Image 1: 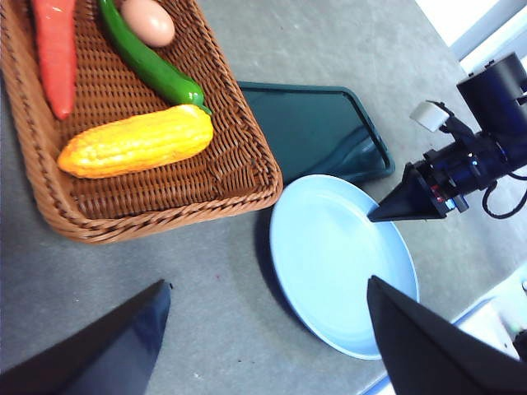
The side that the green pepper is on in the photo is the left.
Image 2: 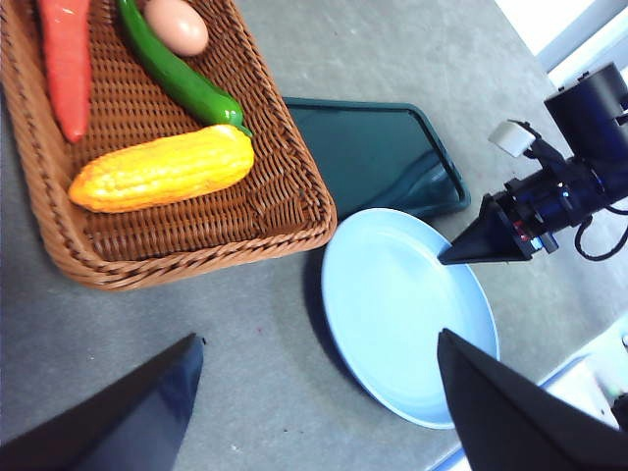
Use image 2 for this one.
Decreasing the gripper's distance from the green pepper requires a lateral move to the left.
